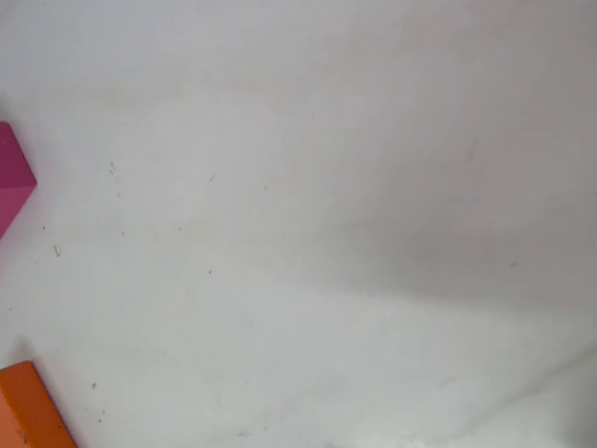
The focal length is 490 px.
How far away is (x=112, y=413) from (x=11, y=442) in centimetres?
5.1

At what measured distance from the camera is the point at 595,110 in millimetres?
87

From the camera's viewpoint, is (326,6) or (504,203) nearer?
(504,203)

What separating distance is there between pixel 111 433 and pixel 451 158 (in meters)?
0.171

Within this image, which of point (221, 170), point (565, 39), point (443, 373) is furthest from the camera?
point (221, 170)

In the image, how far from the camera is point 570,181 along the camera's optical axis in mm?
91

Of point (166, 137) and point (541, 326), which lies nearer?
point (541, 326)

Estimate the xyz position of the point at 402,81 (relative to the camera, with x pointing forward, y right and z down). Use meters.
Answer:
(0.111, 0.025, -0.031)

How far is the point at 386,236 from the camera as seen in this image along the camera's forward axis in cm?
11.8

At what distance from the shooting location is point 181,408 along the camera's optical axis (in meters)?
0.175

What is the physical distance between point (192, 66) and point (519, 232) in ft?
0.337

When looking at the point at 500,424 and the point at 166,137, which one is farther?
the point at 166,137

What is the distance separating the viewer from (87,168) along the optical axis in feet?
0.613

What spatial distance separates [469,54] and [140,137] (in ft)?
0.361

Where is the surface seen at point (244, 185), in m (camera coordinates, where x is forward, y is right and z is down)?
(0.144, -0.014, -0.010)

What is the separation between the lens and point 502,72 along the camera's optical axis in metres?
0.097

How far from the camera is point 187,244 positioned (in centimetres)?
16.2

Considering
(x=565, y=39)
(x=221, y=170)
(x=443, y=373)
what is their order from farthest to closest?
(x=221, y=170) → (x=443, y=373) → (x=565, y=39)

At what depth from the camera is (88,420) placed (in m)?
0.211

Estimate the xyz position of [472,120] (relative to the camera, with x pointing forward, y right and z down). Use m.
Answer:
(0.102, 0.039, -0.021)

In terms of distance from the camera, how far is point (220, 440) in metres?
0.166

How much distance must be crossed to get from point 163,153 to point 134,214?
0.026 meters
